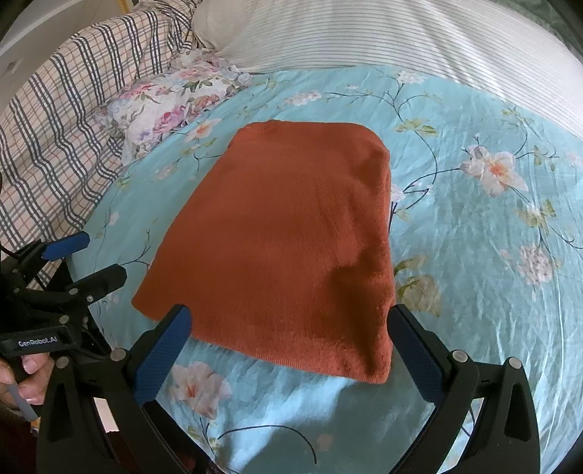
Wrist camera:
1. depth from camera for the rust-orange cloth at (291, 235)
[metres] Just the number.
0.189
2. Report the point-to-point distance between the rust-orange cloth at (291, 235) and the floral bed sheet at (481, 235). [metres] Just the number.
0.188
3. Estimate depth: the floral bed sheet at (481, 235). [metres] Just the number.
0.174
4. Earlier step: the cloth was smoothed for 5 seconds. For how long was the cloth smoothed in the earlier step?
5 seconds
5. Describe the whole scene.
A rust-orange cloth lies on a light blue floral sheet, with a floral pillow and a plaid fabric at the upper left and a white striped fabric along the top. Black gripper parts with blue pads reach in from the left and bottom edges, and some fingers of a hand show at the lower left.
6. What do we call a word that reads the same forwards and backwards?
It is called a palindrome.
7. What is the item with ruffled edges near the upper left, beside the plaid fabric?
A floral pillow
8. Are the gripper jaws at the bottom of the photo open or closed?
Open
